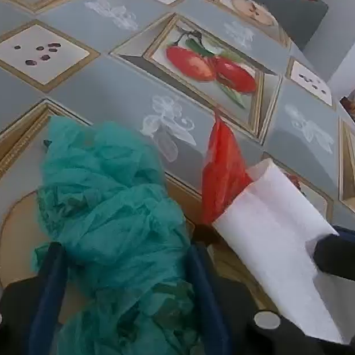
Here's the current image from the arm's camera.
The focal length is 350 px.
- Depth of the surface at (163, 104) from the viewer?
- About 23.9 centimetres.
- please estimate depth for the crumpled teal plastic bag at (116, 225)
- About 11.2 centimetres.
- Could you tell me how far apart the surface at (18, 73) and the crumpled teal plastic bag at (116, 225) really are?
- About 15.1 centimetres.
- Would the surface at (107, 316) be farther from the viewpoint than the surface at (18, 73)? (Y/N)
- N.
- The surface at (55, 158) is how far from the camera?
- About 12.7 centimetres.
